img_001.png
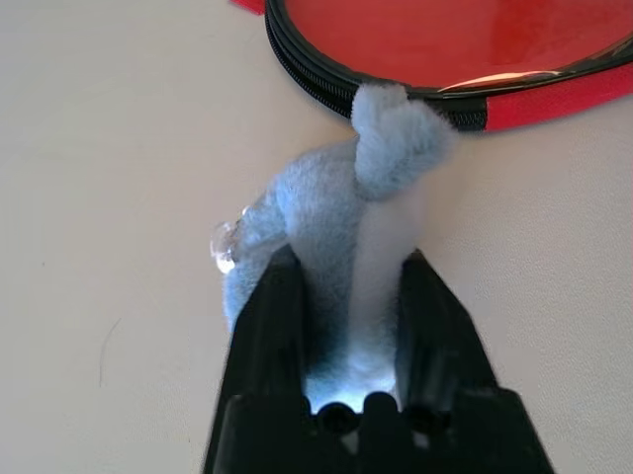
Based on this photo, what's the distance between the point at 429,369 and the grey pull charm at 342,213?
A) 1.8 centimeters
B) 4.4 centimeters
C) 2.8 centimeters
B
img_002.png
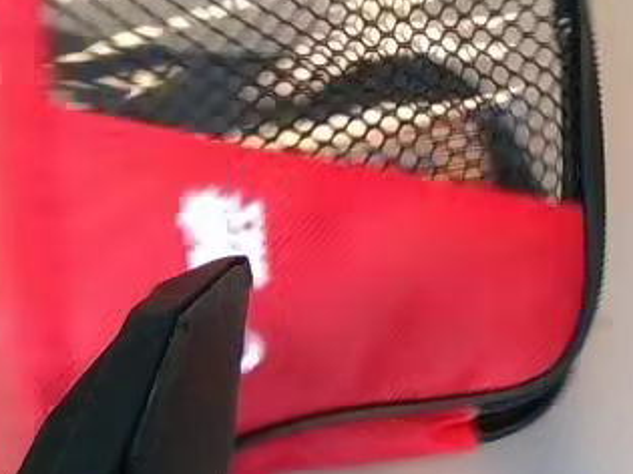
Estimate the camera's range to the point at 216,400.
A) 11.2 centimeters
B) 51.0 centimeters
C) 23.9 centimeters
A
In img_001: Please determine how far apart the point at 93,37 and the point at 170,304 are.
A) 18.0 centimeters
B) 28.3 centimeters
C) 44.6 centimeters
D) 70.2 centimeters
A
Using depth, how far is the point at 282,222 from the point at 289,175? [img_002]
1.5 centimeters
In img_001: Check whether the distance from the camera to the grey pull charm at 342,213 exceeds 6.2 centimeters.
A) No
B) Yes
B
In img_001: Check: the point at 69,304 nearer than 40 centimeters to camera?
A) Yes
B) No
A
